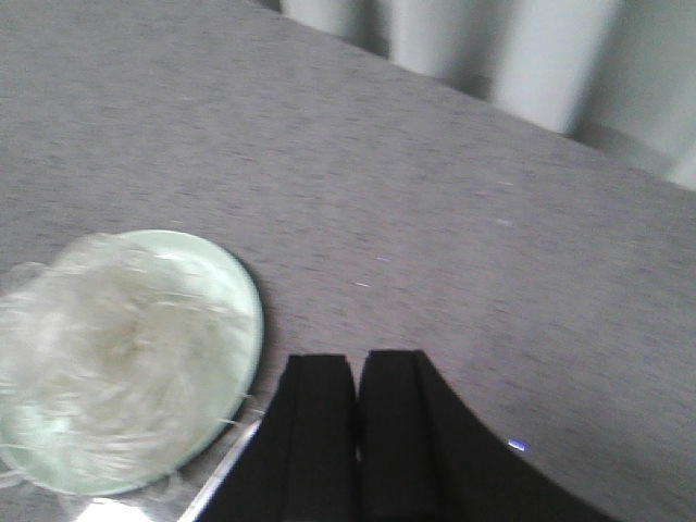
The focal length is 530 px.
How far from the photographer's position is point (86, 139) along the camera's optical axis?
0.479 m

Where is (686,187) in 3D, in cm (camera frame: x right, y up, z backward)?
(26.0, 4.6, -41.1)

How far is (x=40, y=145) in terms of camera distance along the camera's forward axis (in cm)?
48.1

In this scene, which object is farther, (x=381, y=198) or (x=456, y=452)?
(x=381, y=198)

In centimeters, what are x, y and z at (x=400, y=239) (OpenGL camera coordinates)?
(4.3, 0.7, -40.8)

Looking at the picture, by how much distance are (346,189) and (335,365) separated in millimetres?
338

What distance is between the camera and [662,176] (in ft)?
1.370

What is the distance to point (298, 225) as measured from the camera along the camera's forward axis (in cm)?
41.8

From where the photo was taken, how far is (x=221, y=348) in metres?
0.368

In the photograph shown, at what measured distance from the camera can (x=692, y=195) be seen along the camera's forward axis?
40.8 cm

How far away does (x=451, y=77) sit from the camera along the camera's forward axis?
19.02 inches

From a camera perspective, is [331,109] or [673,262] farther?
[331,109]

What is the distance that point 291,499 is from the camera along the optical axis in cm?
6.9

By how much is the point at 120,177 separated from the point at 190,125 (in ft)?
0.249

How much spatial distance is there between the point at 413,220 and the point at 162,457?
240mm

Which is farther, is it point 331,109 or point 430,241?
point 331,109

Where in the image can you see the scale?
(219,477)

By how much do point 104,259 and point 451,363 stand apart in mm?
264
